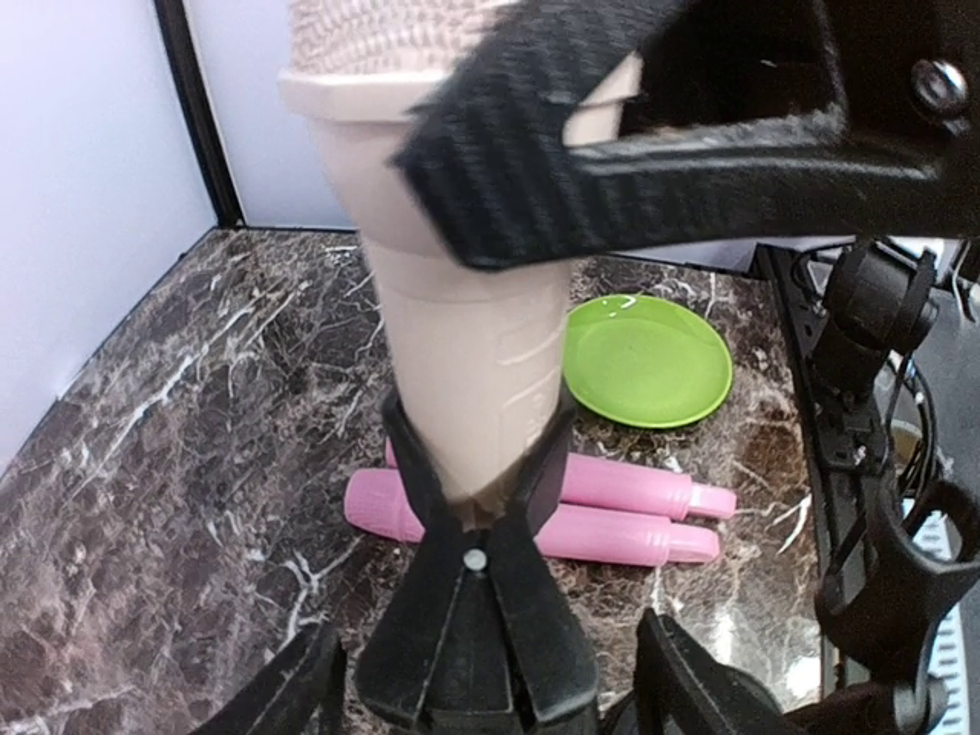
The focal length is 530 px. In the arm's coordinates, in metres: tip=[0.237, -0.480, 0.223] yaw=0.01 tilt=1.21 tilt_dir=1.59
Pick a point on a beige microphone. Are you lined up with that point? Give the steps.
Beige microphone: pixel (475, 337)
Where the gripper would land if it went straight down: (489, 648)
Error right in the image ≈ 0.000 m
Error up in the image ≈ 0.031 m
Image right, in the arm's axes = (cos(yaw), sin(yaw)) = (cos(0.01), sin(0.01)) = (1.000, 0.010)
Image up, in the arm's axes = (-sin(yaw), cos(yaw)) = (-0.010, 1.000)
Move = error right × image right + error up × image up = 0.000 × (1.000, 0.010) + 0.031 × (-0.010, 1.000) = (0.000, 0.031) m
Target = tip + move = (0.237, -0.480) + (0.000, 0.031) = (0.237, -0.449) m
Length of the move = √(0.000² + 0.031²) = 0.031 m
Lined up (within 0.02 m)? 0.031 ≥ 0.02, so no
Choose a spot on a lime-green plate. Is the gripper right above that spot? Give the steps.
Lime-green plate: pixel (648, 363)
Where the gripper would land if it went straight down: (489, 648)
Error right in the image ≈ 0.130 m
Error up in the image ≈ 0.271 m
Image right, in the arm's axes = (cos(yaw), sin(yaw)) = (cos(0.01), sin(0.01)) = (1.000, 0.010)
Image up, in the arm's axes = (-sin(yaw), cos(yaw)) = (-0.010, 1.000)
Move = error right × image right + error up × image up = 0.130 × (1.000, 0.010) + 0.271 × (-0.010, 1.000) = (0.127, 0.272) m
Target = tip + move = (0.237, -0.480) + (0.127, 0.272) = (0.364, -0.208) m
Length of the move = √(0.127² + 0.272²) = 0.300 m
Lined up (within 0.02 m)? 0.300 ≥ 0.02, so no
